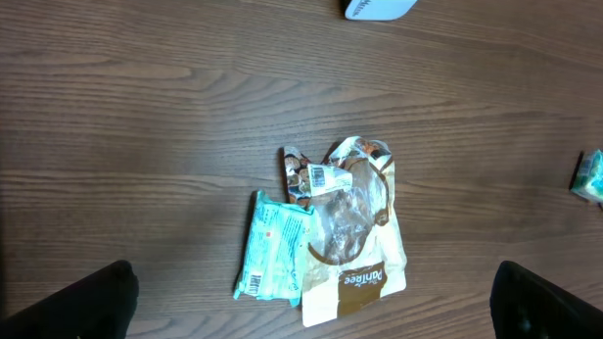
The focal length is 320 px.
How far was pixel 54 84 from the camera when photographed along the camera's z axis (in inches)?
12.77

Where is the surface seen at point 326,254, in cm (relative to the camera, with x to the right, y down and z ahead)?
(3.0, 10.2, 38.4)

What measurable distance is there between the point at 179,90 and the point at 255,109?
89 millimetres

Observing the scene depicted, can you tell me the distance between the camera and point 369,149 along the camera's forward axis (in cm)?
40.7

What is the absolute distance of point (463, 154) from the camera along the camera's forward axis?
46.7 centimetres

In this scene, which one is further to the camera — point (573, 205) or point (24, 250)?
point (573, 205)

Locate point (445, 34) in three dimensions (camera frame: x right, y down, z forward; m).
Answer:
(0.210, -0.196, 0.461)

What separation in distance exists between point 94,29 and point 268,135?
0.218 m

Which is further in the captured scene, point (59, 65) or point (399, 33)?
point (399, 33)

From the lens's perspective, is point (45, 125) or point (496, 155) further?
point (496, 155)

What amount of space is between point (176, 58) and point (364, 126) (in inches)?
9.63

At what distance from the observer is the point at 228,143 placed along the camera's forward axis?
37.3 centimetres

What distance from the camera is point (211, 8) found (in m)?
0.369

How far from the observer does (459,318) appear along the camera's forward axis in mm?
463

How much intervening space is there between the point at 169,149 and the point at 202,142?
0.118 feet

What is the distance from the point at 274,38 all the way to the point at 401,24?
0.606ft

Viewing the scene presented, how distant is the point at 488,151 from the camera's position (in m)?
0.480

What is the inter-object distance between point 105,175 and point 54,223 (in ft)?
0.224

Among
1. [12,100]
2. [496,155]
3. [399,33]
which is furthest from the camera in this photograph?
[496,155]

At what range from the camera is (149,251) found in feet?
1.143

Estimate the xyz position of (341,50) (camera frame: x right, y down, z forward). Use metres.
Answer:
(0.052, -0.155, 0.414)

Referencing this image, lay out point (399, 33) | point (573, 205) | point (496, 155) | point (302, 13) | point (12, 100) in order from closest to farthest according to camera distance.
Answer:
point (12, 100)
point (302, 13)
point (399, 33)
point (496, 155)
point (573, 205)

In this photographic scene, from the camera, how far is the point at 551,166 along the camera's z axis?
51.6cm
